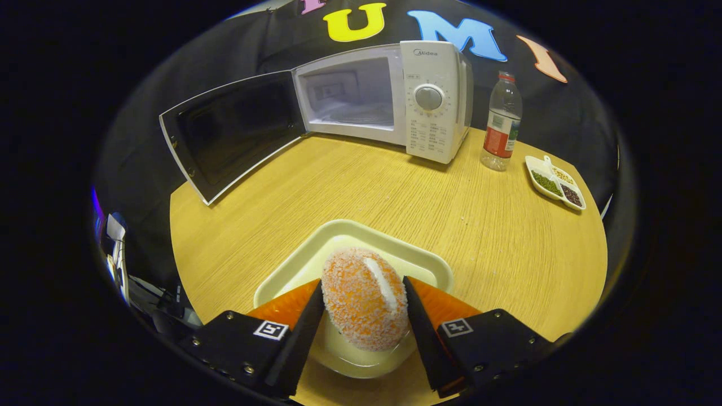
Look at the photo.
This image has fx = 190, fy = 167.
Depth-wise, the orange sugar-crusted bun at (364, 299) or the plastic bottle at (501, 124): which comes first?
The orange sugar-crusted bun.

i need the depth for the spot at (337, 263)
12 centimeters.

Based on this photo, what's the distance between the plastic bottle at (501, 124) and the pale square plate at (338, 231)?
32 centimeters.

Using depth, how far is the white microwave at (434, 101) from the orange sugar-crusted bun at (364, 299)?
27 centimeters.

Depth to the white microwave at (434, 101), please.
19 centimeters.

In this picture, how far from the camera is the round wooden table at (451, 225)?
20 centimeters.

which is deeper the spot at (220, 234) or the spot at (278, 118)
The spot at (278, 118).

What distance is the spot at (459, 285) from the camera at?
14 centimeters.

